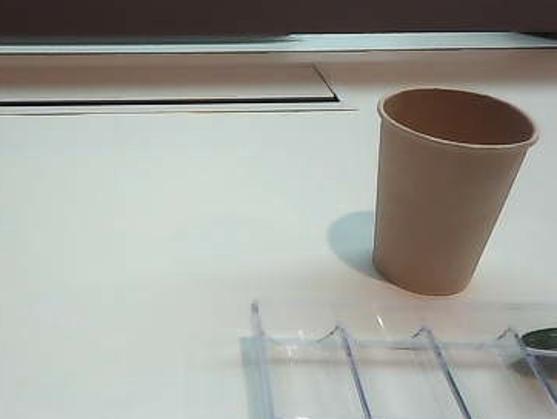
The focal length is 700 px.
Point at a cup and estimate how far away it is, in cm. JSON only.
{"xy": [451, 145], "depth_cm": 32.4}
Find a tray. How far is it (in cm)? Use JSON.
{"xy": [417, 401], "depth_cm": 30.6}
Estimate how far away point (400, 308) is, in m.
0.36
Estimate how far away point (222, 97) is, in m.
0.61
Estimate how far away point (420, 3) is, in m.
0.70
